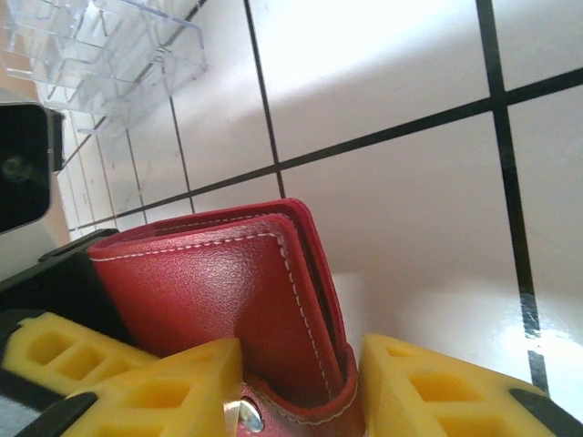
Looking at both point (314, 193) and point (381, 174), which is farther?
point (314, 193)

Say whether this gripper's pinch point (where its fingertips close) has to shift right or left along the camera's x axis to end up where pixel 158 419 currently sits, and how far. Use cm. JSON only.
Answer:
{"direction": "left", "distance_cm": 2.4}

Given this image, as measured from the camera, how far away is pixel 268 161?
178mm

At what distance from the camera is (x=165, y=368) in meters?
0.074

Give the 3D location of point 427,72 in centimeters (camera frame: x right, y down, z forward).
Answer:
(4.3, -4.7, 11.2)

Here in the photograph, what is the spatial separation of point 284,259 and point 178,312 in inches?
1.38

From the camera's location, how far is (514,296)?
0.343 ft

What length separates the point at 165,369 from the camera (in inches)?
2.88

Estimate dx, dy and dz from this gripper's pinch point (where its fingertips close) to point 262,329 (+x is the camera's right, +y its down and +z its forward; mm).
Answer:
(-9, -9, -9)

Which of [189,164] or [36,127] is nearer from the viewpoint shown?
[36,127]

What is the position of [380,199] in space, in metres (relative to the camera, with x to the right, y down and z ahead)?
(0.033, -0.008, 0.133)

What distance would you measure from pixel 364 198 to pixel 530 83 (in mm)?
63

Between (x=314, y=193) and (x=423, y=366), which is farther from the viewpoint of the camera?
(x=314, y=193)

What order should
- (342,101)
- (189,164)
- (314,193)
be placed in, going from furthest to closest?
(189,164), (314,193), (342,101)

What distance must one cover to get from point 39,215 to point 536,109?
156 mm

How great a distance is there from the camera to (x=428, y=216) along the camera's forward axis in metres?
0.120

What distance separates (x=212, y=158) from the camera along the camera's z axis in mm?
218

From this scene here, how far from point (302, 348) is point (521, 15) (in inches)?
3.91

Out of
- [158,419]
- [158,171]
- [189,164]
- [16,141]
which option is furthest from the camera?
[158,171]

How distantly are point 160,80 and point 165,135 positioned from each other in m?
0.038

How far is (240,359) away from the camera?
89 millimetres

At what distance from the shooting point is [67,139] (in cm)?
50.9

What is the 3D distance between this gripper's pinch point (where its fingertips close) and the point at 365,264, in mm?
61

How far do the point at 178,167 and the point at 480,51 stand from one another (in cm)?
20.6

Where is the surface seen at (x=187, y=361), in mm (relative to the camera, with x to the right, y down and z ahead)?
(-22, 30, 76)

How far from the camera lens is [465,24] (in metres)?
0.101

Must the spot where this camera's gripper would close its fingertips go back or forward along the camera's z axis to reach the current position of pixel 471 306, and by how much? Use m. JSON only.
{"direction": "forward", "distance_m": 0.022}
